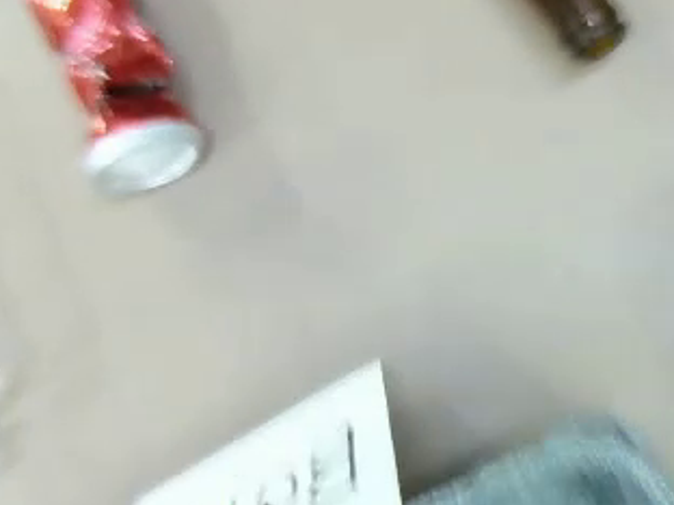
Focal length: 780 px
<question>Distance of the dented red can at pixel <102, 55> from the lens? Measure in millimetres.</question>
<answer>Its depth is about 284 millimetres.</answer>
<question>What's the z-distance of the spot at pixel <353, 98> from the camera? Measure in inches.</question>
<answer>Looks like 11.3 inches.</answer>
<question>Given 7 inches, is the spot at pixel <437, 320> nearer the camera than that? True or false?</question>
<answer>False.</answer>
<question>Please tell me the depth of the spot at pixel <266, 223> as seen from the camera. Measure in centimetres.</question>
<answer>It's roughly 29.0 centimetres from the lens.</answer>
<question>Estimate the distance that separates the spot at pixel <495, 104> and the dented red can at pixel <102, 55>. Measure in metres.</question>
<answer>0.147 metres or so.</answer>
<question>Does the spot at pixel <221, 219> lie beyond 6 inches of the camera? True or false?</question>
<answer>True.</answer>
